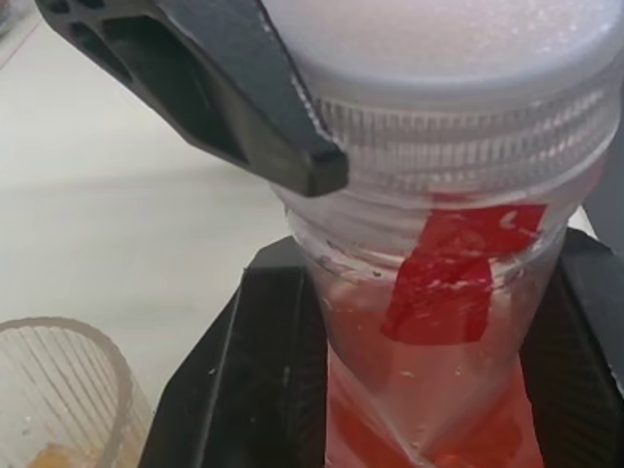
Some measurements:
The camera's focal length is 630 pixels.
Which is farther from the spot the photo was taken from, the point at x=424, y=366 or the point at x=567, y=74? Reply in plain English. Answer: The point at x=424, y=366 is further away.
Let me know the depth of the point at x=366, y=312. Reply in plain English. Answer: Approximately 6.7 centimeters.
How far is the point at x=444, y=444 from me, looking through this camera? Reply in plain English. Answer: Its depth is about 8.2 centimeters.
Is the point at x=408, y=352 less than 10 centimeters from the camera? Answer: yes
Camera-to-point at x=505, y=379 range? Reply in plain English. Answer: Roughly 7.4 centimeters from the viewpoint.
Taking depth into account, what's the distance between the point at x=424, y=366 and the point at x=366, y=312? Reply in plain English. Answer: Looks like 1.1 centimeters.
